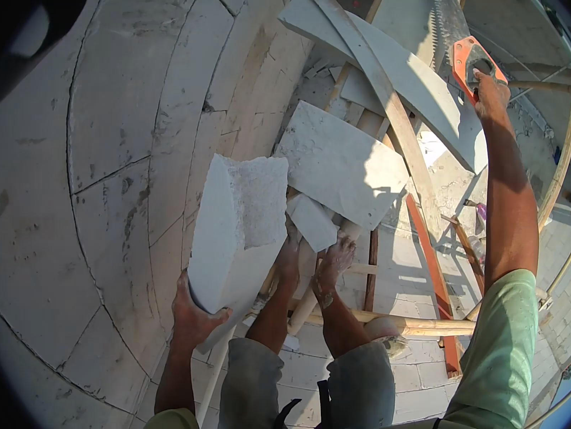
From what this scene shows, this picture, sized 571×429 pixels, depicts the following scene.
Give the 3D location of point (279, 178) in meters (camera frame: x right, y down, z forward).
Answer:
(-0.012, -0.066, 0.397)

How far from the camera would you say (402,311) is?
1.37 metres

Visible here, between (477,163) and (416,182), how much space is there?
16.8 centimetres

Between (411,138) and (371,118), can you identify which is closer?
(411,138)

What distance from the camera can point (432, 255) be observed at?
1.56 m

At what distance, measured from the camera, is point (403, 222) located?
98.27 inches

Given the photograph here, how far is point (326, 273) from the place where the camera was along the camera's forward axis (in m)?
0.64

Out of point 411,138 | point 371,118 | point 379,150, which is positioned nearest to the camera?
point 411,138

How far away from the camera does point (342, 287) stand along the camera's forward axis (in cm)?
147.3

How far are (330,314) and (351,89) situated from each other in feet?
1.91

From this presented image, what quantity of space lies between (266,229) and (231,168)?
14.7 cm

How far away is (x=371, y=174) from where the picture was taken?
462mm

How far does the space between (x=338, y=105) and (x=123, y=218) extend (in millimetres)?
550

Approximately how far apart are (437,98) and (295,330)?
1.02 metres

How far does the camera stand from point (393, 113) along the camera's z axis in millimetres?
366

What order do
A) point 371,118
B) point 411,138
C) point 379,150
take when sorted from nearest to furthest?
point 411,138
point 379,150
point 371,118

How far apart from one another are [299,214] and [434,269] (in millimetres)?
1539

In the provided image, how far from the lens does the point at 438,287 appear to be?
1324 millimetres

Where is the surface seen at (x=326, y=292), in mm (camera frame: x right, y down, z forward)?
(116, 227, 598)

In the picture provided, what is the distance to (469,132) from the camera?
12.66 inches

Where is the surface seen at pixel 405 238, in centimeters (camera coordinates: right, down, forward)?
(152.2, 30.9, 248.6)

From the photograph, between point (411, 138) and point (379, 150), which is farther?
point (379, 150)
